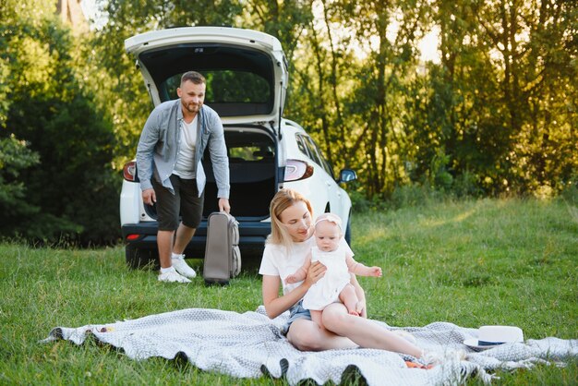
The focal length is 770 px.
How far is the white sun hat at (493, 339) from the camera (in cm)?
393.1
